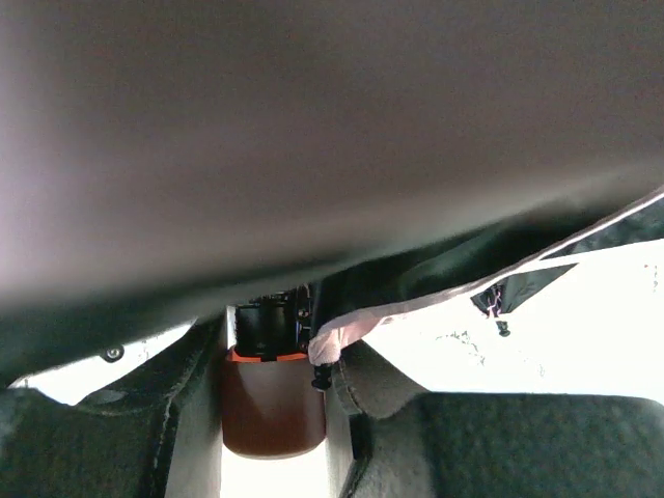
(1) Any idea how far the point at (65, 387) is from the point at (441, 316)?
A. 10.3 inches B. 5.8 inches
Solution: B
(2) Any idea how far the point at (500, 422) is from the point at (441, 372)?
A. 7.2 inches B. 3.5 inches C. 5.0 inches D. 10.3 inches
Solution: C
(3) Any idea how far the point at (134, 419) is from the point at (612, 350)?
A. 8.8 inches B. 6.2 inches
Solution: B
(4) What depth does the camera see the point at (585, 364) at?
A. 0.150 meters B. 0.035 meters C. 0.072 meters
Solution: A
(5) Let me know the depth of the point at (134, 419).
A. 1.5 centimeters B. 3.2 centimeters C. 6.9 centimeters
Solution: B
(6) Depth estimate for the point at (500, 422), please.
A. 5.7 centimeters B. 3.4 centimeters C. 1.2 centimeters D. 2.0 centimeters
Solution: B
